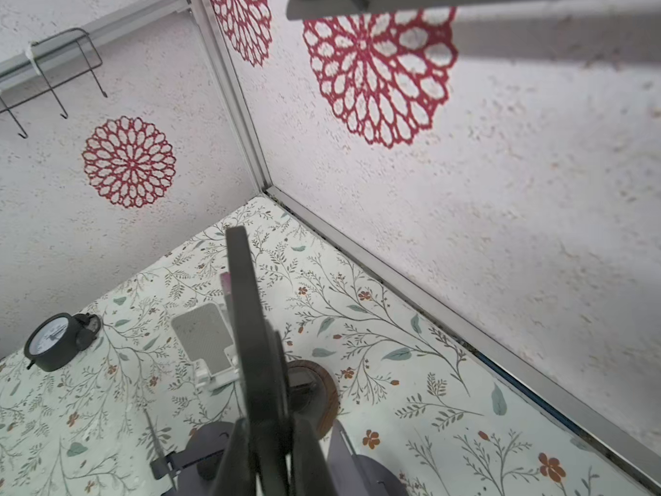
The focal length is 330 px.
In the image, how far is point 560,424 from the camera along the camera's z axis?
1.098 feet

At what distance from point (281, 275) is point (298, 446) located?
455mm

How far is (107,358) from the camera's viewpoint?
0.472 metres

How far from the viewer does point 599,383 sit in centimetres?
34.3

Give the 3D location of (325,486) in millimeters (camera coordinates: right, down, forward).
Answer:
(-1, 46, 68)

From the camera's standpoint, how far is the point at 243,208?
691 mm

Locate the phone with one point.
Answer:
(227, 284)

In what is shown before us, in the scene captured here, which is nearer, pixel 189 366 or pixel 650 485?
pixel 650 485

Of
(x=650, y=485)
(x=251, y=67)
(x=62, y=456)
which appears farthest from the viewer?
(x=251, y=67)

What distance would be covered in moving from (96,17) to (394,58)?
0.492m

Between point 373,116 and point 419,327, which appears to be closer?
point 373,116

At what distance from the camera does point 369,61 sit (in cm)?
34.9

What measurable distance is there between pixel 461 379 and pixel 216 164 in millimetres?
597

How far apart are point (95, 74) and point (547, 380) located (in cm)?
74.6

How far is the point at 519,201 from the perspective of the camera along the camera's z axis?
0.308 meters

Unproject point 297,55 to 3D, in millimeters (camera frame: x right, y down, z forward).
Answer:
(-47, -241, 436)

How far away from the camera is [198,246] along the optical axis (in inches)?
24.79

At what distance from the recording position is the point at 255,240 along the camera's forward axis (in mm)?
603
